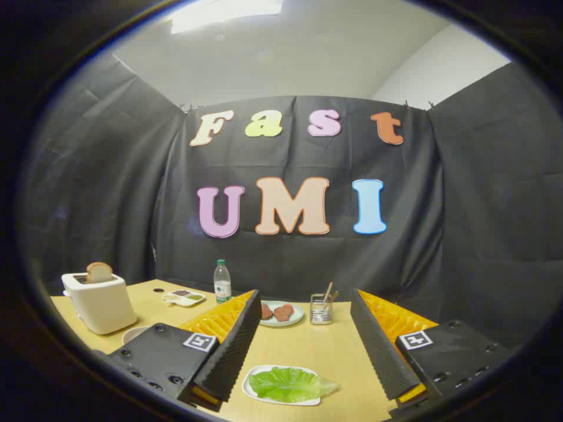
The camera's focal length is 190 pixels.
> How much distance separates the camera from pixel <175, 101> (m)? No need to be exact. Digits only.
1.12
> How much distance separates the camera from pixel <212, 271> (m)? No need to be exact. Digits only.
0.99
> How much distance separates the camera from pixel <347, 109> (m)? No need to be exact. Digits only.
1.05
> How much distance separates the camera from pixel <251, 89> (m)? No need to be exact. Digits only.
1.92
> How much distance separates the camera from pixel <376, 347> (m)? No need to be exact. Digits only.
0.07
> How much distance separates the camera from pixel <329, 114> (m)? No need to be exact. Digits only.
1.06
